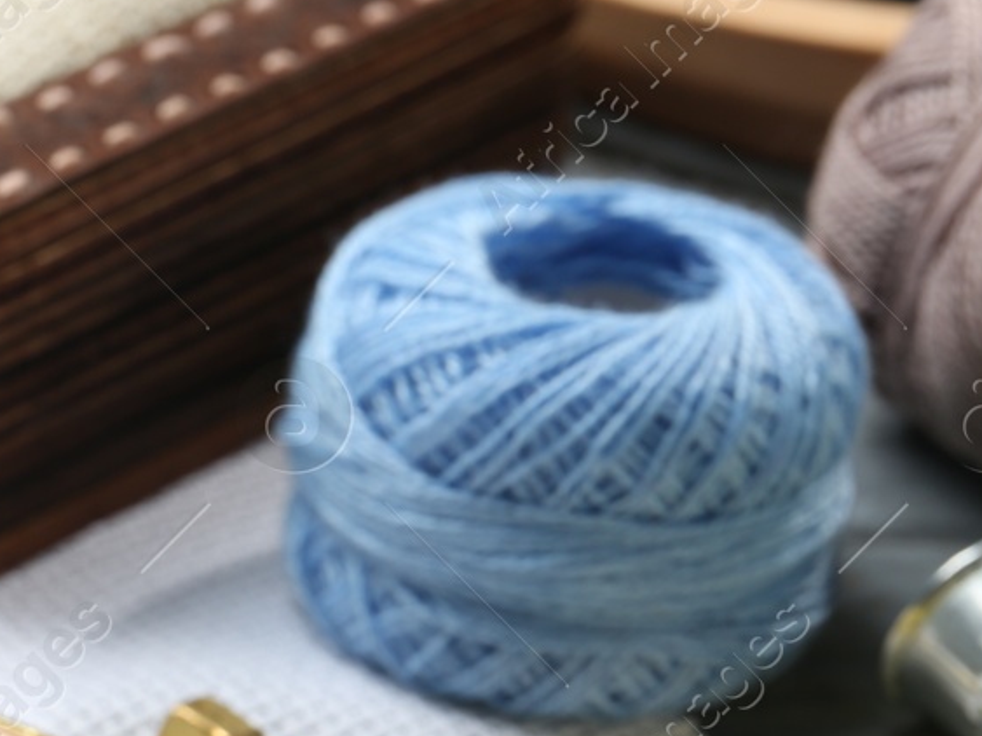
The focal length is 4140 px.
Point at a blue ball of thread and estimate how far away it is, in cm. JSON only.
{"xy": [572, 443], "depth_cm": 34.1}
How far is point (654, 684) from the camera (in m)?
0.360
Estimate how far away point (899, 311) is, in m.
0.389
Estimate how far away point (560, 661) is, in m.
0.357
